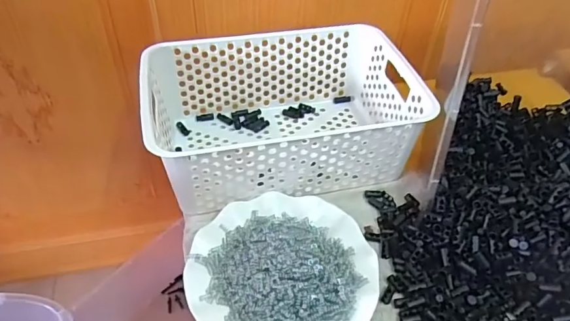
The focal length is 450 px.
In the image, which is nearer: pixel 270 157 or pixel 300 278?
pixel 300 278

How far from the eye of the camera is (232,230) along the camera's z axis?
18.65 inches

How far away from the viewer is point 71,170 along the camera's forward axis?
787mm

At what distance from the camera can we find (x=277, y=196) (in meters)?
0.50

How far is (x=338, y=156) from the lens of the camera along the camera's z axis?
481 millimetres

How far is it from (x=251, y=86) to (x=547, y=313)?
42.8cm

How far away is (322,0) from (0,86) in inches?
19.05

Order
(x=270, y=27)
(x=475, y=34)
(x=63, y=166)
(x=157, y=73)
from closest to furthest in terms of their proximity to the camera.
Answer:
(x=475, y=34), (x=157, y=73), (x=270, y=27), (x=63, y=166)

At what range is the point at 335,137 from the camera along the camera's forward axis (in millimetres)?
457

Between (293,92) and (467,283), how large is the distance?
33.7 centimetres

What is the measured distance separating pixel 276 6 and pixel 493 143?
358 mm

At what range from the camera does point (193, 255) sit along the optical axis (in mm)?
445

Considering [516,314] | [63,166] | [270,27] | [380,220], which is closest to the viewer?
[516,314]

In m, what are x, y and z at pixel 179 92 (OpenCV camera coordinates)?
(-0.140, -0.090, 0.592)

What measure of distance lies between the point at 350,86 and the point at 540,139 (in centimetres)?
25.3

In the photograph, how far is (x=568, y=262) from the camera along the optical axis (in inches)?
16.56

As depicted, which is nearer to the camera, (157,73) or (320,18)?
(157,73)

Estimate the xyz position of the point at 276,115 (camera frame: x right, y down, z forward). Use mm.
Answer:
(-11, -63, 627)

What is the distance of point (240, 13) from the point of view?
651 mm

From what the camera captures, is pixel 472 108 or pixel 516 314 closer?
pixel 516 314

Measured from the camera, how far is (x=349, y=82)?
2.108ft

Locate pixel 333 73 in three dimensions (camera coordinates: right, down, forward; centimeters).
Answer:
(6.8, -12.2, 62.9)

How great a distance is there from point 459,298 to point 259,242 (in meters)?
0.20
